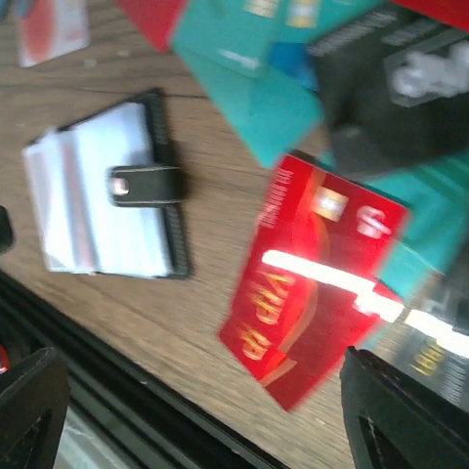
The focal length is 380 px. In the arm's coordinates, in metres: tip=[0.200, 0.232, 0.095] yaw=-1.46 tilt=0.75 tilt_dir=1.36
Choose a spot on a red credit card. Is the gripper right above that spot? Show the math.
Red credit card: pixel (308, 290)
Where the gripper would land: (338, 286)
Offset right in the picture ≈ -0.013 m
Offset up in the picture ≈ -0.005 m
Picture right, in the arm's axes = (cos(yaw), sin(yaw)) = (cos(-1.46), sin(-1.46)) = (0.111, -0.994)
Picture up, in the arm's axes = (-sin(yaw), cos(yaw)) = (0.994, 0.111)
Move = offset right × picture right + offset up × picture up = -0.013 × (0.111, -0.994) + (-0.005) × (0.994, 0.111) = (-0.006, 0.012) m
Goal = tip + move = (0.200, 0.232) + (-0.006, 0.012) = (0.194, 0.244) m
Length of the move = √((-0.006)² + 0.012²) = 0.013 m
Lined up (within 0.02 m)? 0.013 < 0.02, so yes
